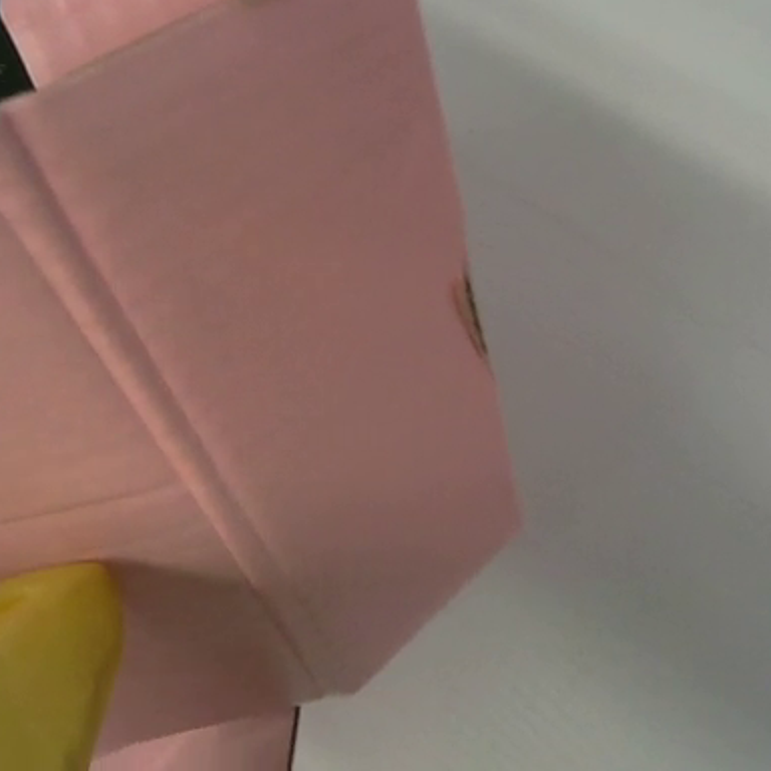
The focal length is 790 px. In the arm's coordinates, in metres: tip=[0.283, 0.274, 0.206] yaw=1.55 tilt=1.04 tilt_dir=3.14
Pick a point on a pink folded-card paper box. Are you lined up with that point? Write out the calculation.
Pink folded-card paper box: at (165, 344)
Spot straight below the gripper: (465, 722)
Error right in the picture ≈ -0.027 m
Error up in the picture ≈ 0.016 m
Picture right, in the arm's axes = (cos(yaw), sin(yaw)) = (cos(1.55), sin(1.55)) = (0.021, 1.000)
Picture up, in the arm's axes = (-sin(yaw), cos(yaw)) = (-1.000, 0.021)
Move = error right · picture right + error up · picture up = -0.027 · (0.021, 1.000) + 0.016 · (-1.000, 0.021) = (-0.017, -0.027) m
Goal = tip + move = (0.283, 0.274) + (-0.017, -0.027) = (0.266, 0.247) m
Distance to move = √((-0.017)² + (-0.027)²) = 0.032 m
Lined up (within 0.02 m)? 0.032 ≥ 0.02, so no
